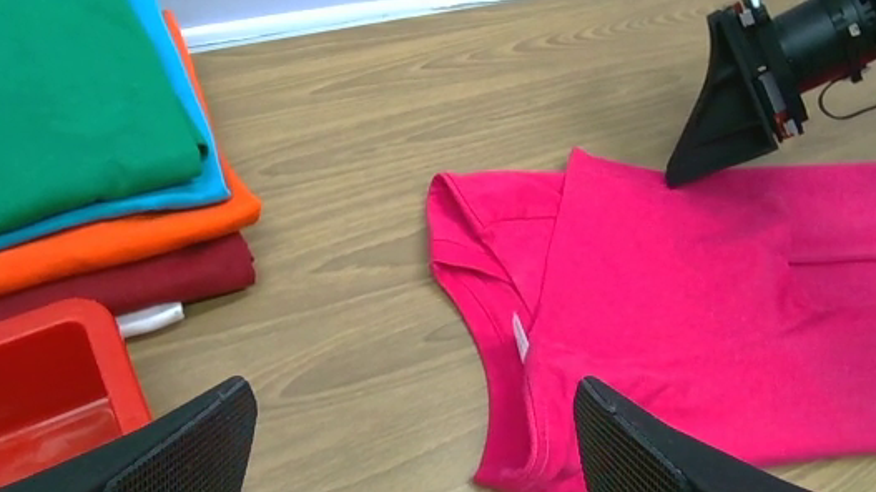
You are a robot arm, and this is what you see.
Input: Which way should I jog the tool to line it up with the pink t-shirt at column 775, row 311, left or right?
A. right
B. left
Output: A
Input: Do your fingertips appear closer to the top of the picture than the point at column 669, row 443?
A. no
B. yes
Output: B
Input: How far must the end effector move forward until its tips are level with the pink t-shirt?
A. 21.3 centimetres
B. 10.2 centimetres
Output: A
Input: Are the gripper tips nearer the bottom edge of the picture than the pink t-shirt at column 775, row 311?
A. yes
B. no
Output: A
